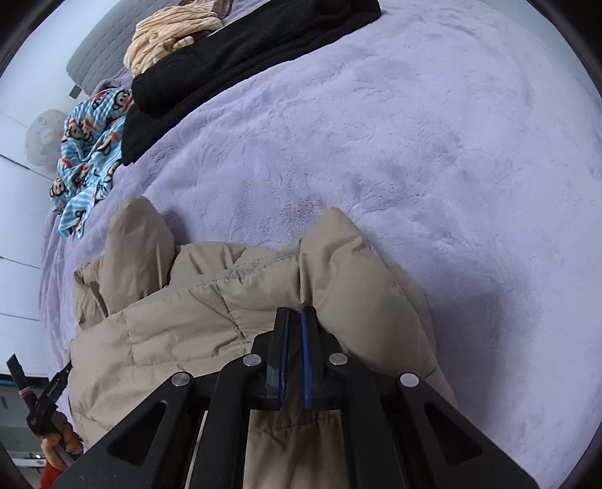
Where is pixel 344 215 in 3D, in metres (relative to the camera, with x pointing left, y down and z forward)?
(-0.031, -0.026, 0.140)

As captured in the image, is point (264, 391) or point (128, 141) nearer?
point (264, 391)

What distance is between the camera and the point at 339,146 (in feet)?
0.533

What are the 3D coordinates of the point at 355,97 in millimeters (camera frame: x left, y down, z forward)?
(-55, -144, 167)

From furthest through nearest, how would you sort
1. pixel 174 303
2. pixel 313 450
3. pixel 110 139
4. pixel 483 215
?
pixel 110 139 > pixel 174 303 > pixel 483 215 > pixel 313 450

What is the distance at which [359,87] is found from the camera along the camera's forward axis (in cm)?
16.8

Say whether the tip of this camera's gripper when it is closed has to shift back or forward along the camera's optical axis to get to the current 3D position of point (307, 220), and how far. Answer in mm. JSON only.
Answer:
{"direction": "forward", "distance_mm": 32}

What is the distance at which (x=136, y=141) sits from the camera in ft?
0.902

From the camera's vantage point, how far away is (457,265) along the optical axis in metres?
0.114

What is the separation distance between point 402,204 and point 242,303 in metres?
0.117

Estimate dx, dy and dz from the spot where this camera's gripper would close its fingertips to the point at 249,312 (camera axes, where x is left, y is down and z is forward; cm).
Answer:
(2.7, -0.5, 0.1)

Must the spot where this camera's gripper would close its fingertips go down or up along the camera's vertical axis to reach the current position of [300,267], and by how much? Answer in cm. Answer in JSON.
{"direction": "up", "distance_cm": 3.1}

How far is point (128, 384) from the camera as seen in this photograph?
14.2 centimetres

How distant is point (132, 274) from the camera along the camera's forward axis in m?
0.147

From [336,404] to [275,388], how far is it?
0.066 feet

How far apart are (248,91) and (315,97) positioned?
0.095 m

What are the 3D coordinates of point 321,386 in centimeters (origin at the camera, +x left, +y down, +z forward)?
(-0.9, 4.1, 6.6)

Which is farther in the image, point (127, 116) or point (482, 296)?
point (127, 116)

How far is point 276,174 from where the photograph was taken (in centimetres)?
17.7

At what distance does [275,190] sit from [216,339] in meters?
0.116

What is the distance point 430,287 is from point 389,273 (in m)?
0.037

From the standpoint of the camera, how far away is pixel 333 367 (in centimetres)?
7.2

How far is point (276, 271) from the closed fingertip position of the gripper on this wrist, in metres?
0.031

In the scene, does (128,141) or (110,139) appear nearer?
(128,141)

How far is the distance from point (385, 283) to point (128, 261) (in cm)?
17.5

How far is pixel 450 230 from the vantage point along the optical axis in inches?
4.72

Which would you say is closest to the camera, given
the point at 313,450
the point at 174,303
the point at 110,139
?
the point at 313,450
